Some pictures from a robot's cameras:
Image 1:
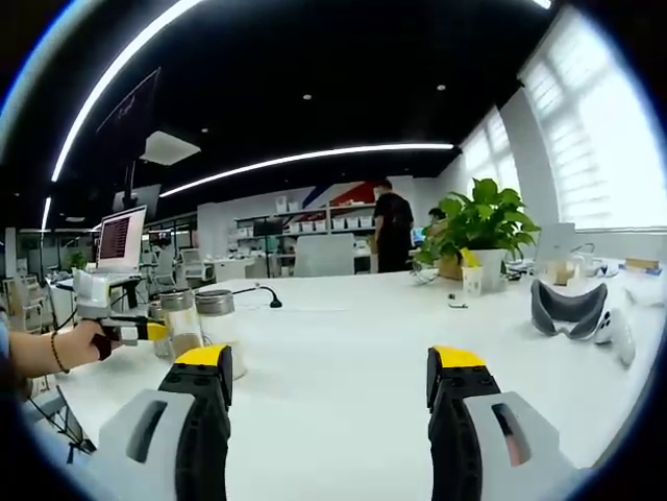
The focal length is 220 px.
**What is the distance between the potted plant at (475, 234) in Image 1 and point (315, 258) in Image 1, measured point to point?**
Approx. 1.193m.

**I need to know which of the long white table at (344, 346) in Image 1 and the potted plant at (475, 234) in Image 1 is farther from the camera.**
The potted plant.

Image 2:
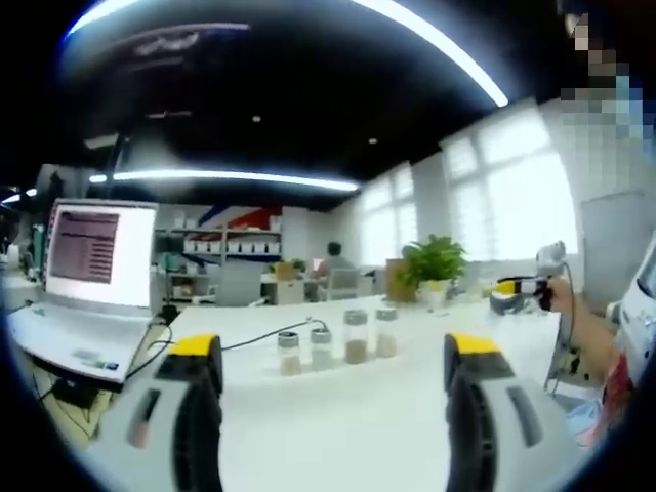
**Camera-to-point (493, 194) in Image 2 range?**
Approx. 1.978m.

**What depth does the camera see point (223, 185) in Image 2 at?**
Approx. 4.378m.

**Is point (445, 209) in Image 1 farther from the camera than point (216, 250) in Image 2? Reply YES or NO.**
NO.

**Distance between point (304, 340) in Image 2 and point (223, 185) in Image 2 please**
Approx. 4.802m.

